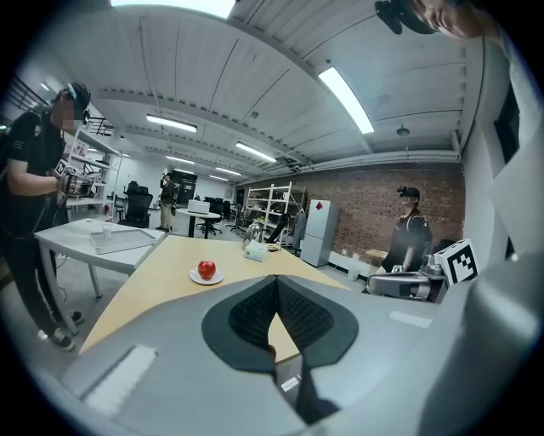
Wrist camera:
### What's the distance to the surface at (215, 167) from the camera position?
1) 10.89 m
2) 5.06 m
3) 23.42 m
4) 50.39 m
2)

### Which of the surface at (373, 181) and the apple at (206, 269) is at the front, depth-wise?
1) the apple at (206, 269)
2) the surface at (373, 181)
1)

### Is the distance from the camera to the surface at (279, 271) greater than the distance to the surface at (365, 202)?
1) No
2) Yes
1)

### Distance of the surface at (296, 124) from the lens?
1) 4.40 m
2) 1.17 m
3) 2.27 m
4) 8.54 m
3)

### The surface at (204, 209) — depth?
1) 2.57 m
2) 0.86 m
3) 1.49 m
1)

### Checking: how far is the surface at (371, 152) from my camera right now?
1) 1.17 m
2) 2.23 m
2)

